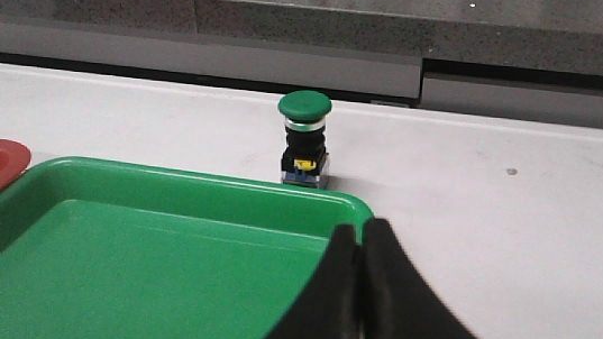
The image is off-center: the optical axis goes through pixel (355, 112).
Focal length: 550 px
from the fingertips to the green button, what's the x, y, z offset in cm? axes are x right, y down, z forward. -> (-4.0, -3.7, 27.4)
